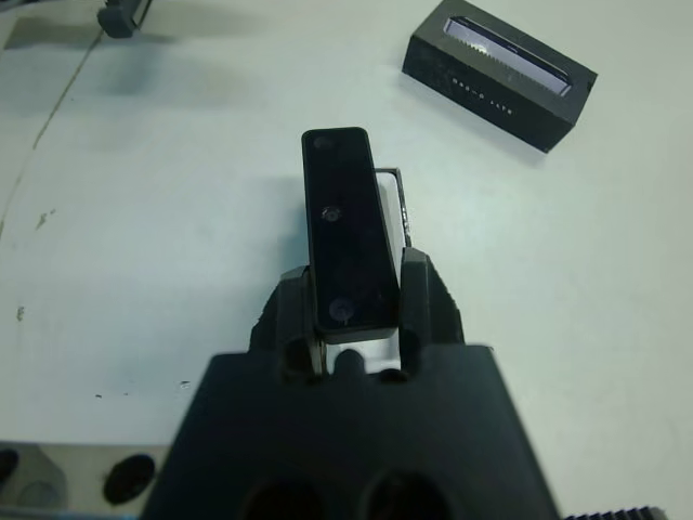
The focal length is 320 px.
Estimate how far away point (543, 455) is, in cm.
15.5
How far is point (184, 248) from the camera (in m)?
0.166
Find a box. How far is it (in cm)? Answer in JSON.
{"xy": [487, 65], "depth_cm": 19.3}
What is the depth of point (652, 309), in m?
0.185
